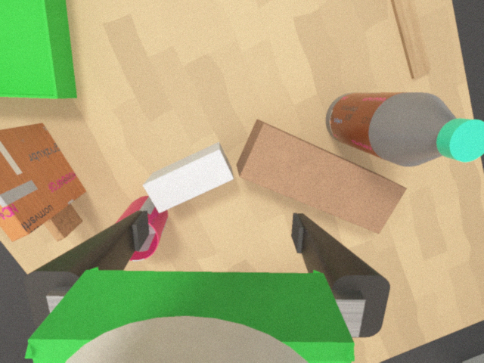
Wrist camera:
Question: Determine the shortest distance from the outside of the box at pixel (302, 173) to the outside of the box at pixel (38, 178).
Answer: approx. 204 millimetres

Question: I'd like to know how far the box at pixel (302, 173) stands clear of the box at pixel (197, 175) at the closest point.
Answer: approx. 7 millimetres

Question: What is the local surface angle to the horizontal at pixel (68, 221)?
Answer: approx. 90 deg

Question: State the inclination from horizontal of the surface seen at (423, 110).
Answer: approx. 63 deg

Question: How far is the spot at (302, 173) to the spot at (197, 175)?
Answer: approx. 122 millimetres

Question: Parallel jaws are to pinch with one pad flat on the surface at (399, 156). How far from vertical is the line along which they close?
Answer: approx. 63 deg

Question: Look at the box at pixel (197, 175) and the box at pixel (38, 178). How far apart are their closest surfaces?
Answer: approx. 92 millimetres

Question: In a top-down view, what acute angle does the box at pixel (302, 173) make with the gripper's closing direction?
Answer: approx. 23 deg

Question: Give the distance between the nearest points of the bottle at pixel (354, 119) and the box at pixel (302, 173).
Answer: approx. 18 millimetres

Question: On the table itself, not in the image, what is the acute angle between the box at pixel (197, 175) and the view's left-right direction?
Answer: approx. 24 deg

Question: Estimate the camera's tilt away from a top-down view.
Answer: approx. 17 deg

